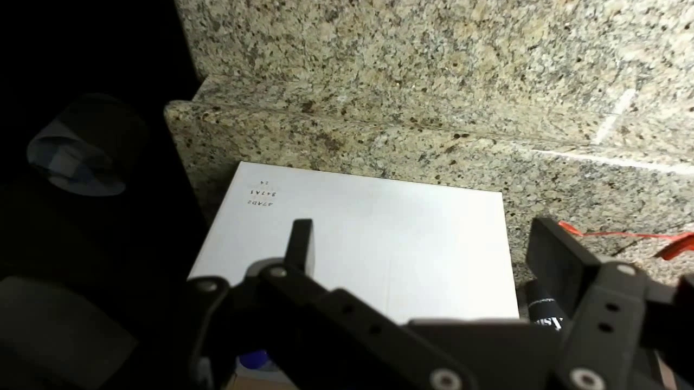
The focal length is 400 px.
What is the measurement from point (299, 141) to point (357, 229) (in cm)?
15.0

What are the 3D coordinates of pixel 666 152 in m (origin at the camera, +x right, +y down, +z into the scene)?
(0.425, -0.058, 0.533)

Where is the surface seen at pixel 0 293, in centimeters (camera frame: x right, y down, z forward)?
(-162.5, 45.8, 185.6)

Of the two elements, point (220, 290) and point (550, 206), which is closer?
point (220, 290)

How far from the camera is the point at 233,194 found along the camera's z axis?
21.88 inches

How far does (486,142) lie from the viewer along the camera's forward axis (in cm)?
52.6

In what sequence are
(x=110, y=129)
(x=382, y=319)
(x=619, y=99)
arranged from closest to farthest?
(x=382, y=319) → (x=619, y=99) → (x=110, y=129)

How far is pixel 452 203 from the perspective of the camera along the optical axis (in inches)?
22.09

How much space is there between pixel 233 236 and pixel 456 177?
0.318 meters

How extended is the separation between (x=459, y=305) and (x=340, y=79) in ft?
1.199

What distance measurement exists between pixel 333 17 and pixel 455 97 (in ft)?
0.703

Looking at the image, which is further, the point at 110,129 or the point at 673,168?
the point at 110,129

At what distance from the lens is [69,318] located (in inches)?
86.05

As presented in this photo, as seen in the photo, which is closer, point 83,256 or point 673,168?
point 673,168

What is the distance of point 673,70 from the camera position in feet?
1.734

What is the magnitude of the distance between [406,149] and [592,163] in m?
0.242

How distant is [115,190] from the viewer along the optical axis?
5.921ft

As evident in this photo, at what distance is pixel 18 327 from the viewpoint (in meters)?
1.969

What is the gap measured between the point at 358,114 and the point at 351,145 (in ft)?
0.170

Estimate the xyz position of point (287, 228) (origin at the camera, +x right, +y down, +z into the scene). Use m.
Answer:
(-0.081, 0.043, 0.517)

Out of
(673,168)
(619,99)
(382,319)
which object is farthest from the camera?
(619,99)

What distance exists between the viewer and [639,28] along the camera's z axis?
495 millimetres

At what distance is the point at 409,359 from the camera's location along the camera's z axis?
2.90 inches
